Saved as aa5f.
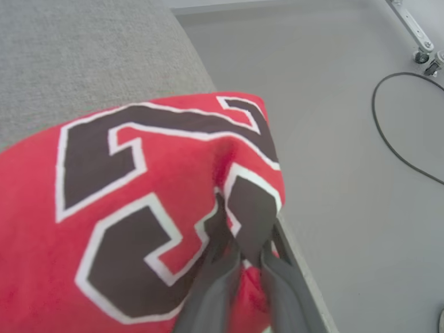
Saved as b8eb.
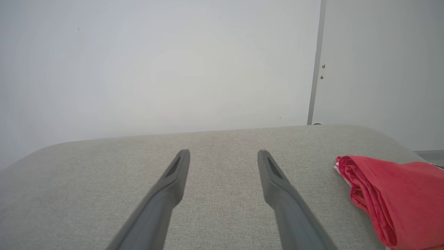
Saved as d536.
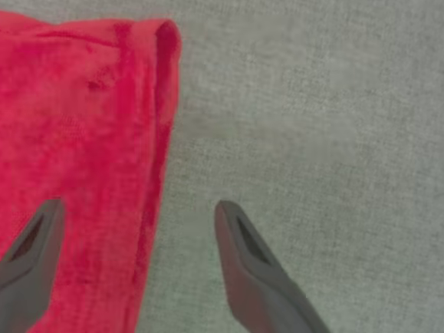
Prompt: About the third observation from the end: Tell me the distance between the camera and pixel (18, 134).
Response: 6.8 inches.

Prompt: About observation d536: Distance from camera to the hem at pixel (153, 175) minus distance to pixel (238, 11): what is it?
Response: -0.9 inches.

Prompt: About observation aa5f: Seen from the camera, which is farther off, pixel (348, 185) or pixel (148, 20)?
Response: Pixel (348, 185).

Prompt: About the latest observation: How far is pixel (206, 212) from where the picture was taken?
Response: 6.0 inches.

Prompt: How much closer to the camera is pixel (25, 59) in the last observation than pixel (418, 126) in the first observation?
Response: 18.7 inches.

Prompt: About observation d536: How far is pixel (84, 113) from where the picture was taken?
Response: 5.2 inches.

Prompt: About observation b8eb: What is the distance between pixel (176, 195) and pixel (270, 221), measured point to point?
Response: 7.5 inches.

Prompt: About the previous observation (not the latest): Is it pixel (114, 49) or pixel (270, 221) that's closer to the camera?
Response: Pixel (270, 221).

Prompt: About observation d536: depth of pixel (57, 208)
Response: 3.7 inches.

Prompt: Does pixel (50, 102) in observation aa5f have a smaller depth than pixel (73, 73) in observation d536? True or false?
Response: False.

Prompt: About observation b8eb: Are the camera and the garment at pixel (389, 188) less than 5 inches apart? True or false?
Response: False.

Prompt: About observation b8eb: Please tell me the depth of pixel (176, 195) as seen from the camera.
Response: 3.3 inches.

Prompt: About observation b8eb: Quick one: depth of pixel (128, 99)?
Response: 25.1 inches.

